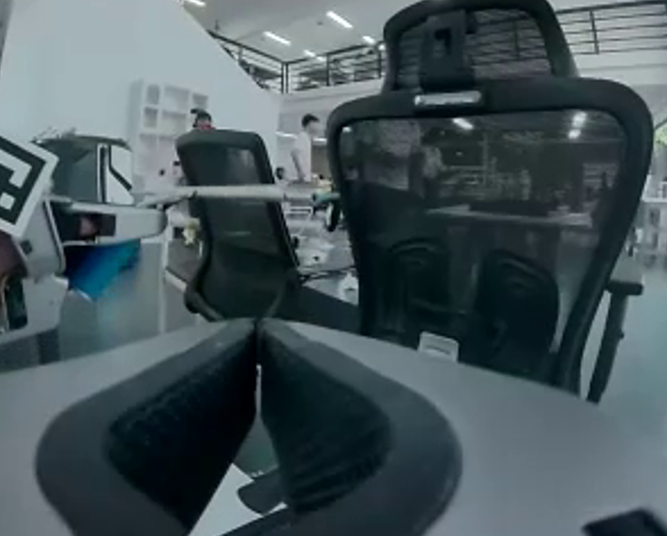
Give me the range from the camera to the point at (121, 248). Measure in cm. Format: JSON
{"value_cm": 27.8}
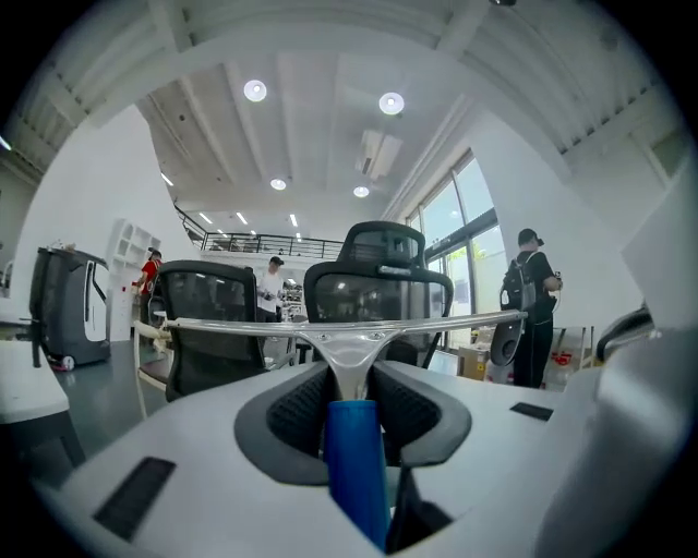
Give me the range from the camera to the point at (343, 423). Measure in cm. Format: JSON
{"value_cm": 7.3}
